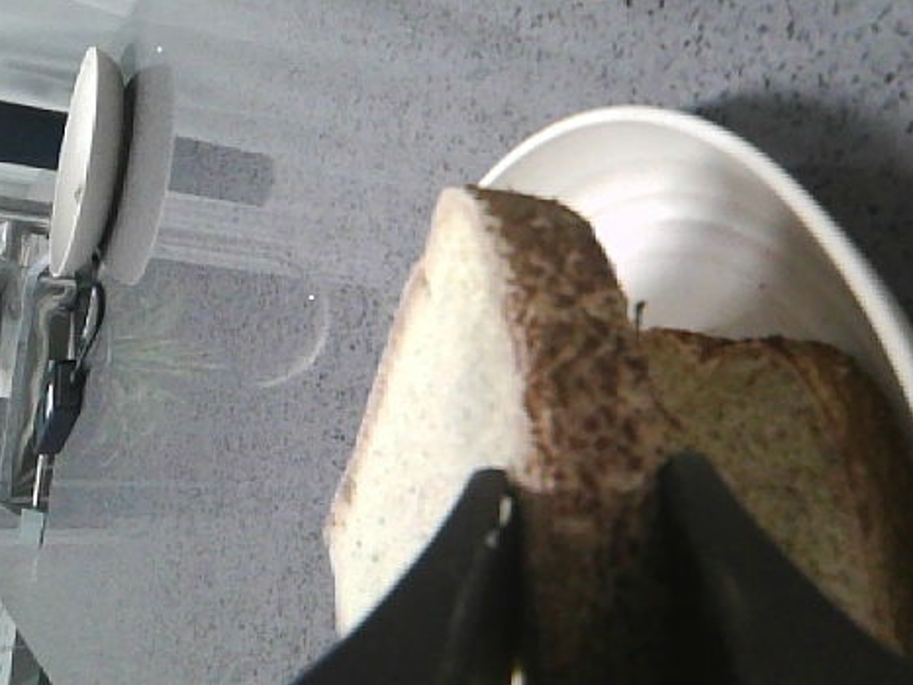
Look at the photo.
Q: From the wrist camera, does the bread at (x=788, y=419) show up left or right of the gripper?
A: right
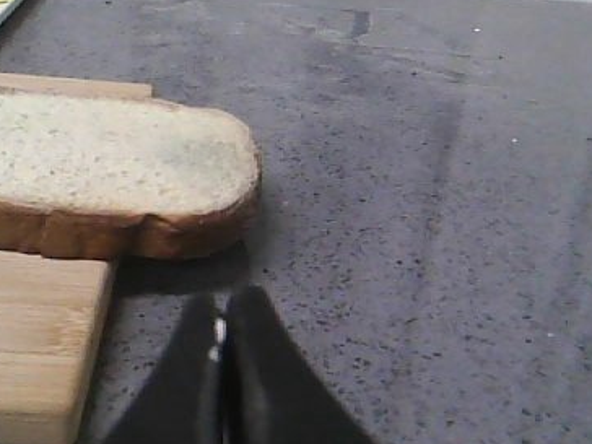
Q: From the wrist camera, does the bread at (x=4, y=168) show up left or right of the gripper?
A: left
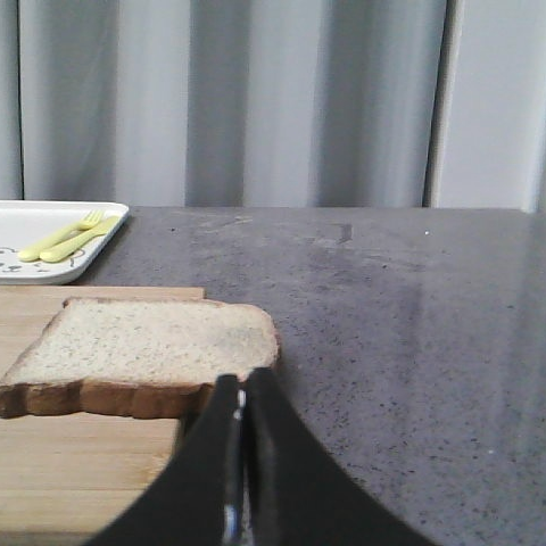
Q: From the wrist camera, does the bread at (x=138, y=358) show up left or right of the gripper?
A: left
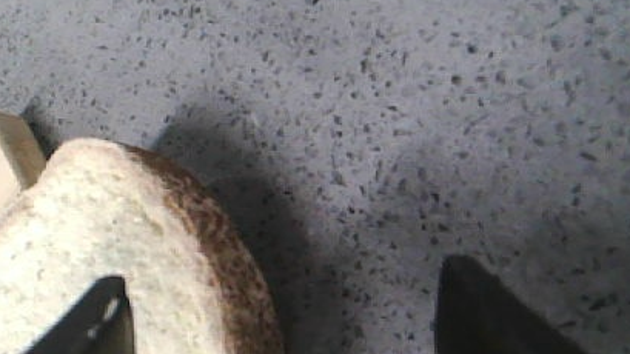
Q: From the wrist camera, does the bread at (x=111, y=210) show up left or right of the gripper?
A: left
